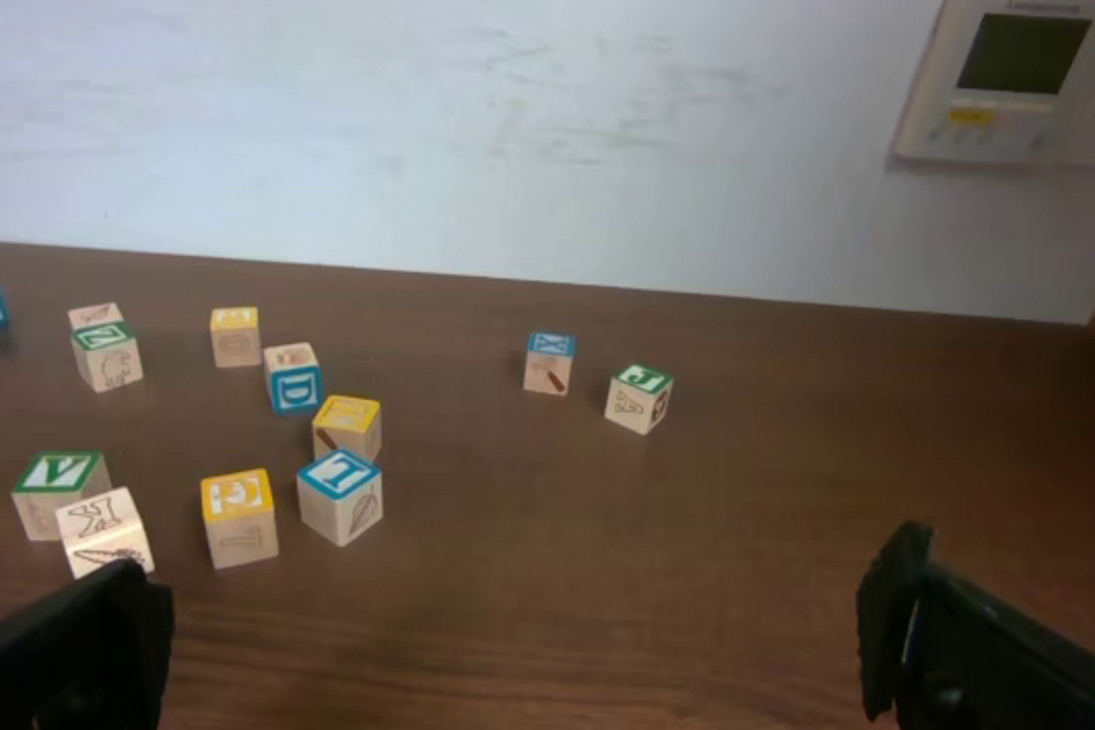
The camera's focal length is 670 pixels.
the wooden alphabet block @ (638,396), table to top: 30 millimeters
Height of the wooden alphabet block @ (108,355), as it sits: 30 millimeters
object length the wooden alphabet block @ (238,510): 41 millimeters
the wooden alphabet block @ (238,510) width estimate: 29 millimeters
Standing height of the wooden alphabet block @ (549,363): 31 millimeters
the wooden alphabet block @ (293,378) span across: 32 millimeters
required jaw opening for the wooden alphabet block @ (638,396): 37 millimeters
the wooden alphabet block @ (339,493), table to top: 32 millimeters
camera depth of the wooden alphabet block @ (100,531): 286 millimeters
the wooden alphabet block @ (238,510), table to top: 32 millimeters
